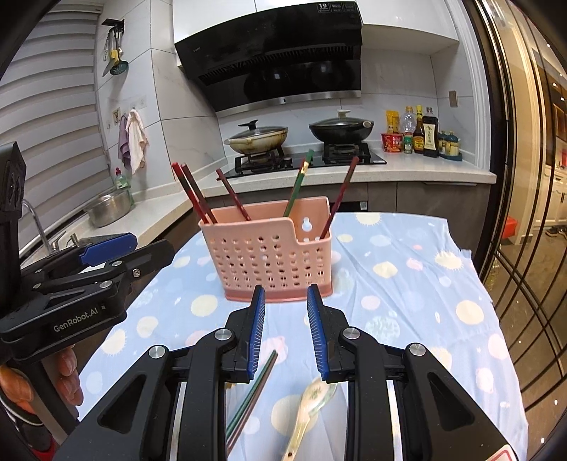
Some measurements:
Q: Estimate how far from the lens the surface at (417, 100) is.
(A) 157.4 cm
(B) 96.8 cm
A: (B)
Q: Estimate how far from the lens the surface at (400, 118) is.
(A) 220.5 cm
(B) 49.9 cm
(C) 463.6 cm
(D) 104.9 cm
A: (D)
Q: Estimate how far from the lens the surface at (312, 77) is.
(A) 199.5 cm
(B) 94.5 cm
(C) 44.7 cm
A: (B)
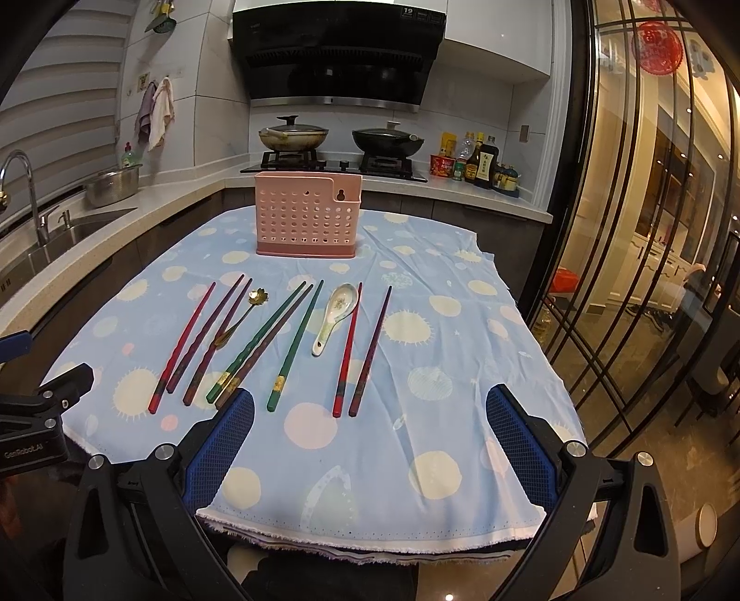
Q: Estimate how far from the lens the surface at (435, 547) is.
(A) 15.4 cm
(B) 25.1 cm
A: (A)
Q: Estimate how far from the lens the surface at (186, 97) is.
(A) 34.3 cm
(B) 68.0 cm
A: (B)
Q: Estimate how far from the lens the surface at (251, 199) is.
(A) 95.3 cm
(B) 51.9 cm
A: (A)
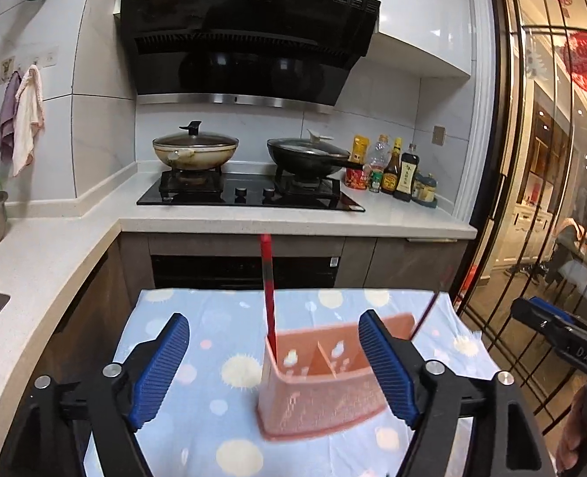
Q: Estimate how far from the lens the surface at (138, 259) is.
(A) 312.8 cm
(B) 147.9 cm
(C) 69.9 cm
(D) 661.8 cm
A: (C)
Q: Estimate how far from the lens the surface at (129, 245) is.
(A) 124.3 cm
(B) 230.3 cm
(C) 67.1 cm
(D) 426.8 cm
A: (C)
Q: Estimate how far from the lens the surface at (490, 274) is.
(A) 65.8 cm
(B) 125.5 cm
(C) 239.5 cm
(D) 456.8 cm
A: (C)
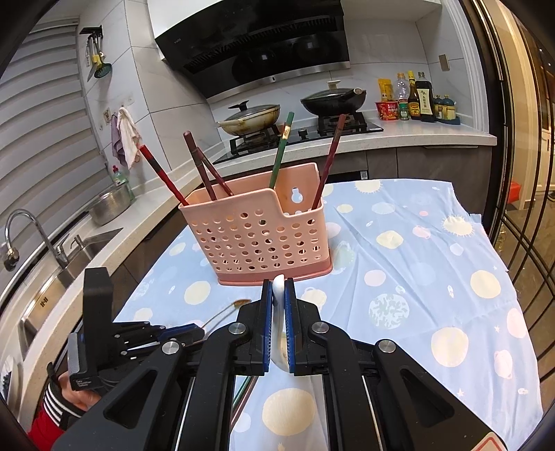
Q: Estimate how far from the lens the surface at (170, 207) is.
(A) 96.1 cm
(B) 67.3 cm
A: (B)
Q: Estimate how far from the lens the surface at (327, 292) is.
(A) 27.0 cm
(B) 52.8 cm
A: (A)
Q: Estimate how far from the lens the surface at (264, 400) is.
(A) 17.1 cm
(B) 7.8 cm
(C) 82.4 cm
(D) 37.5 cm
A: (A)
